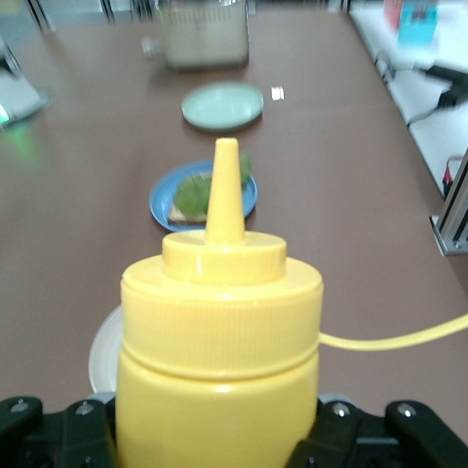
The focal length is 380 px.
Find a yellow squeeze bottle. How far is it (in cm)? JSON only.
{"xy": [216, 387], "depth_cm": 8.5}
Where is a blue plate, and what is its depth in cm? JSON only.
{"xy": [160, 200], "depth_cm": 70.4}
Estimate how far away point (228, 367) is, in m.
0.085
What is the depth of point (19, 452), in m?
0.095
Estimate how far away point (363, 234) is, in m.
0.640
